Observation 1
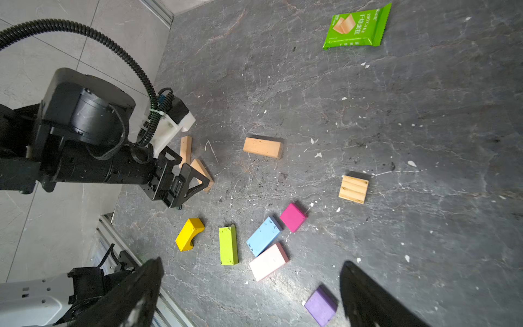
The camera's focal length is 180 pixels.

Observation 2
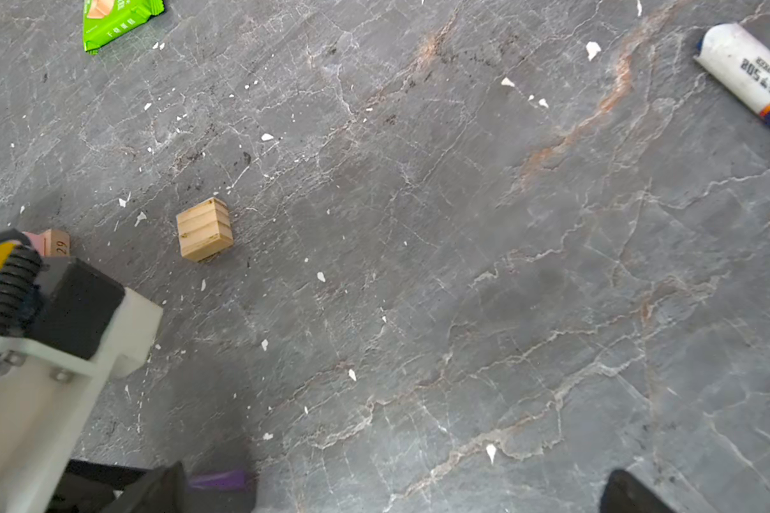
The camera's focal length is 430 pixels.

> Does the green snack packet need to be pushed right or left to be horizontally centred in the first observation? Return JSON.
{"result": "left"}
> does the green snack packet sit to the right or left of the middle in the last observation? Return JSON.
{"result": "left"}
